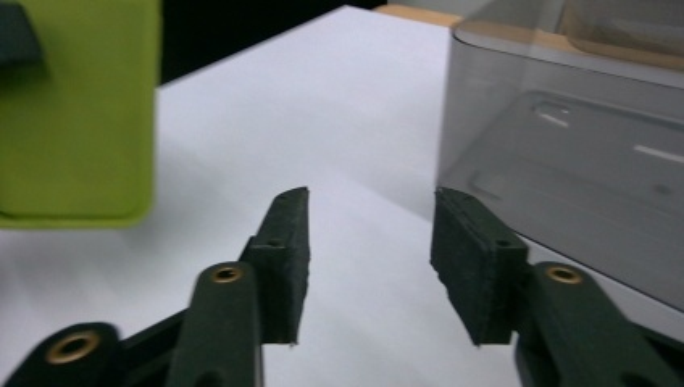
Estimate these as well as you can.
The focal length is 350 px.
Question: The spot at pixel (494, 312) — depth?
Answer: 74 mm.

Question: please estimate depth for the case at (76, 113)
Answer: 164 mm.

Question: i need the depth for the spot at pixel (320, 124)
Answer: 296 mm.

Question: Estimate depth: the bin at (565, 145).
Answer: 168 mm.

